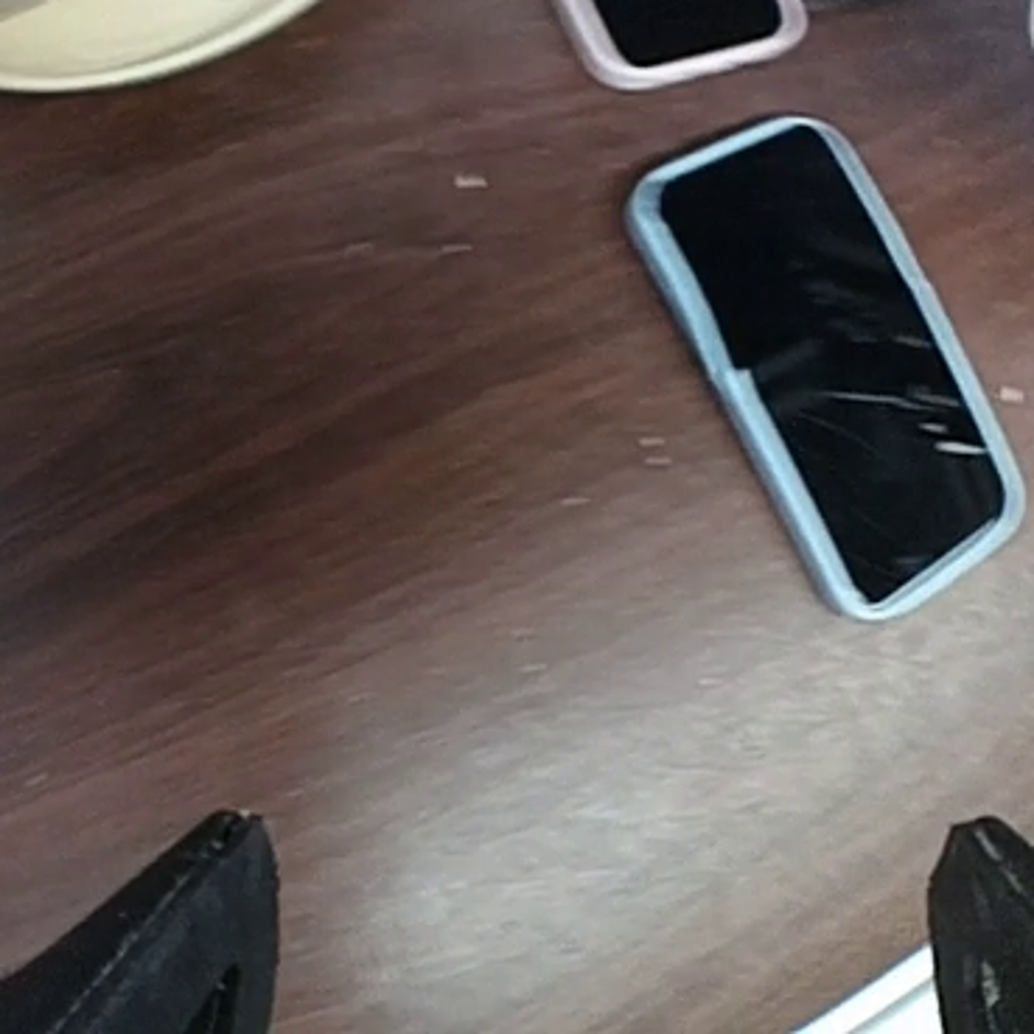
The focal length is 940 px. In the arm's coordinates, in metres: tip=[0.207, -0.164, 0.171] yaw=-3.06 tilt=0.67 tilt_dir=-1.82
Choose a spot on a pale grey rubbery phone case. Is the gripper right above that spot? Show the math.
Pale grey rubbery phone case: pixel (735, 390)
Where the gripper would land: (454, 700)
Error right in the picture: about 0.078 m
Error up in the picture: about 0.089 m
Picture right, in the arm's axes = (cos(yaw), sin(yaw)) = (cos(-3.06), sin(-3.06)) = (-0.997, -0.082)
Picture up, in the arm's axes = (-sin(yaw), cos(yaw)) = (0.082, -0.997)
Move = error right * picture right + error up * picture up = 0.078 * (-0.997, -0.082) + 0.089 * (0.082, -0.997) = (-0.070, -0.095) m
Goal = tip + move = (0.207, -0.164) + (-0.070, -0.095) = (0.137, -0.259) m
Length of the move = sqrt((-0.070)^2 + (-0.095)^2) = 0.118 m
Lined up (within 0.02 m)? 0.118 >= 0.02, so no
